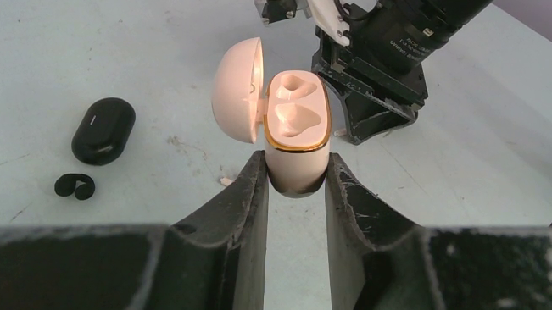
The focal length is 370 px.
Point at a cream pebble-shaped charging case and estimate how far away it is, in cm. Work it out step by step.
Position in the image: (290, 110)
Edges: (225, 53), (326, 165)
Size in the image = √((326 - 225)² + (165 - 53)²) = 151 px
True size ≈ 5.2 cm
Distance = focal length × true size / size in the image = 370 × 5.2 / 151 = 12.7 cm
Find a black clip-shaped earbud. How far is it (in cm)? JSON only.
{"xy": [65, 185], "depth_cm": 27.2}
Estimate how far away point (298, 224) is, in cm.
30.4
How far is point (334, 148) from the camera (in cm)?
36.4
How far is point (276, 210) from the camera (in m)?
0.307
